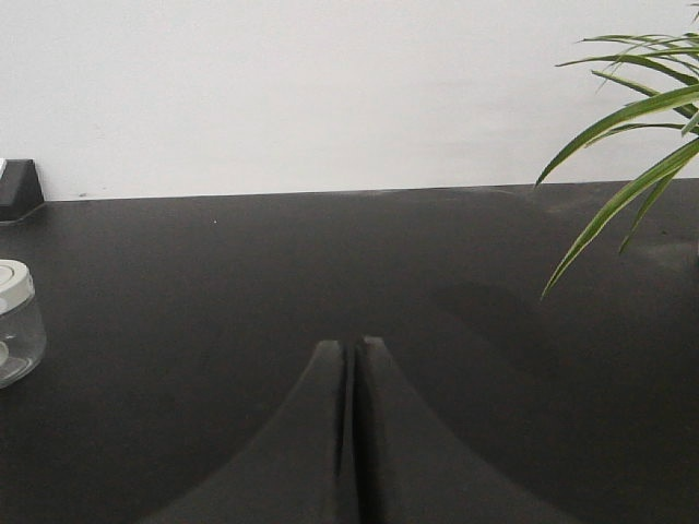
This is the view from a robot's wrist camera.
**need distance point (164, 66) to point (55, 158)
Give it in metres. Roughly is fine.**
Roughly 0.22m.

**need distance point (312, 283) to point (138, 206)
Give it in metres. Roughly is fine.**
Roughly 0.38m.

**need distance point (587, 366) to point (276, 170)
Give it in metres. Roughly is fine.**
Roughly 0.57m.

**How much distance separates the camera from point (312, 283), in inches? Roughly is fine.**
The camera is 22in from point (312, 283).

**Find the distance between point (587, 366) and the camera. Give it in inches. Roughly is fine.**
It's about 17in away.

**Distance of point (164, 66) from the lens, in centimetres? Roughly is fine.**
77cm, roughly.

